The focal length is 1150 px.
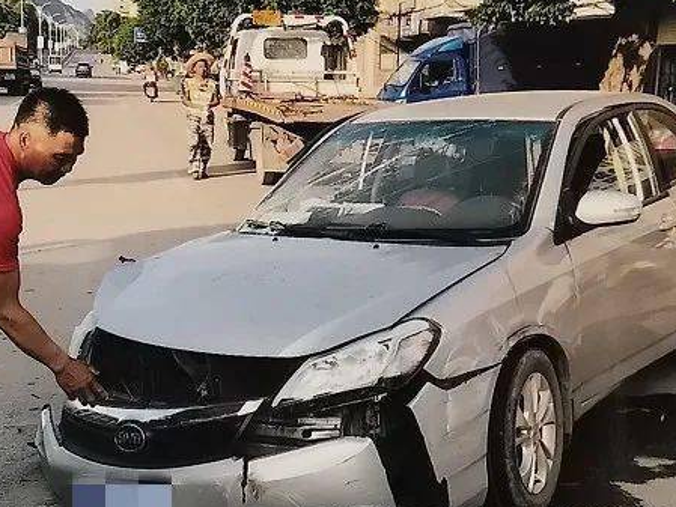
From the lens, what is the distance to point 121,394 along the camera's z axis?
3804 millimetres

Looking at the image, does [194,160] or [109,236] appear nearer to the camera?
[109,236]

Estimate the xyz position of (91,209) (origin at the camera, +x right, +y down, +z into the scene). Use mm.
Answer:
(-2858, -500, 13418)

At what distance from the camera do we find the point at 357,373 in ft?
11.8

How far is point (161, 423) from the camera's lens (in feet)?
11.9

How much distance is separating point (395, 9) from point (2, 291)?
50050 millimetres

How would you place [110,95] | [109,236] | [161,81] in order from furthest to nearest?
[161,81] → [110,95] → [109,236]

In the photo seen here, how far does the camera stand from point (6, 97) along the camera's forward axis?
160 ft

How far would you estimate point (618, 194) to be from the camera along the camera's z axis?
4664 millimetres

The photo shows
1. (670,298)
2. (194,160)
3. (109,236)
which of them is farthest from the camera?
(194,160)

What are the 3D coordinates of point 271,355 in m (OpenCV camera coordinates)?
(-0.21, 0.32, 3.61)

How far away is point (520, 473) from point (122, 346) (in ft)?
4.85

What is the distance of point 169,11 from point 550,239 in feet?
203

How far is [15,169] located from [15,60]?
51488mm

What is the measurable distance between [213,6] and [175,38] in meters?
19.0

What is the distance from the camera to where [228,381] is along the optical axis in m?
3.64

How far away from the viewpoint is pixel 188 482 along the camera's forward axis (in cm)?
354

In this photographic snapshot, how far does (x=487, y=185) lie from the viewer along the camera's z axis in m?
4.81

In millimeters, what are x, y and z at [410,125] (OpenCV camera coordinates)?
(339, -597, 5398)

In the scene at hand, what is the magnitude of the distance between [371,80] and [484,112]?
53.3 feet

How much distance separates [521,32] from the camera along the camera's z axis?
28.1m

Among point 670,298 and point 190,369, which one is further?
point 670,298

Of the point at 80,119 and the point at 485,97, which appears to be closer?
the point at 80,119
